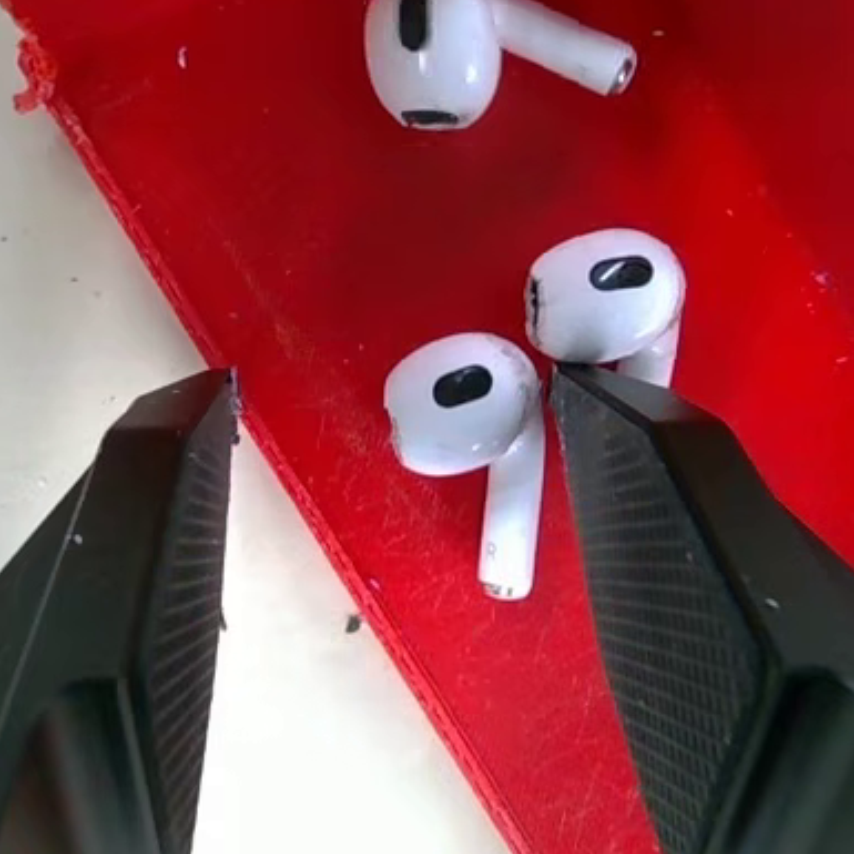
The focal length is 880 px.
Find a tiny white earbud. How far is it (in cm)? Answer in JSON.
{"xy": [604, 296], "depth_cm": 10.3}
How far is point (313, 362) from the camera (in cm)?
12.5
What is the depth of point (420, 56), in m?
0.11
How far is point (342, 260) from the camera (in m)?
0.12
